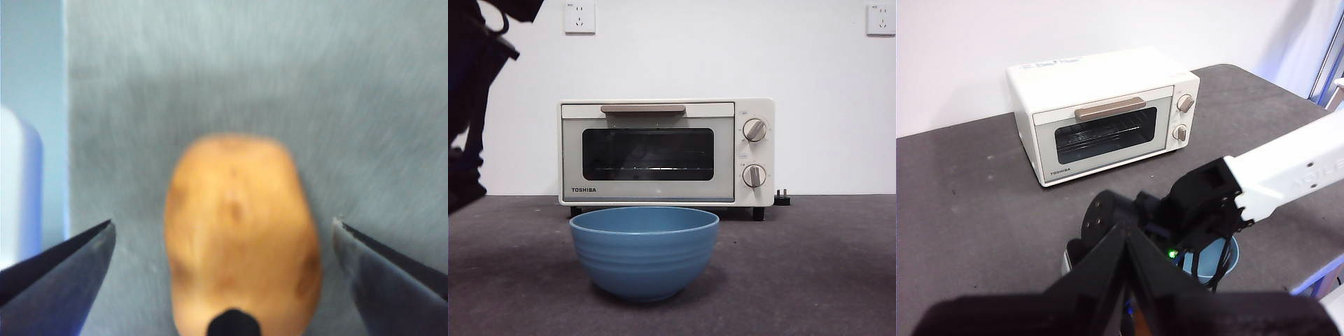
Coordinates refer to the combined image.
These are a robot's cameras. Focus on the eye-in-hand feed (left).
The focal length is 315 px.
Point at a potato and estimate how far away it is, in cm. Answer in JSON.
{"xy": [242, 231], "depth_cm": 10.9}
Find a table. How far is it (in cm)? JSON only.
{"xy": [210, 70], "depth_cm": 19.1}
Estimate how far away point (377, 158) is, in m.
0.172
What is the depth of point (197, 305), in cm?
10.5
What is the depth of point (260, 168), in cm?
12.5
